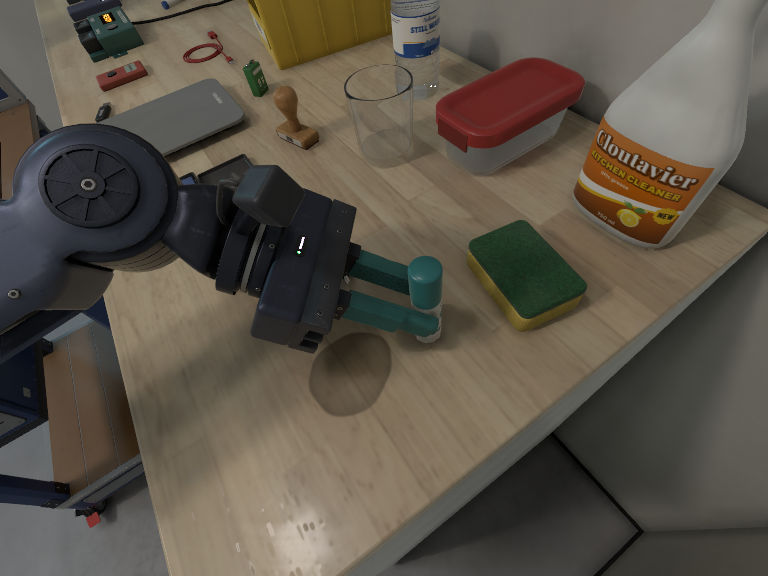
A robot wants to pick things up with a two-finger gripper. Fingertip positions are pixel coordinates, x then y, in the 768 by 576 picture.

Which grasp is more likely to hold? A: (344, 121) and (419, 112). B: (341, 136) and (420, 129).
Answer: A

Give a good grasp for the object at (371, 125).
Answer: [[345, 125], [420, 114]]

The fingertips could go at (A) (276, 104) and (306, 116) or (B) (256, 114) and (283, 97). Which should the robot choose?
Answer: A

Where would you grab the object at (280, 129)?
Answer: [[275, 120], [300, 102]]

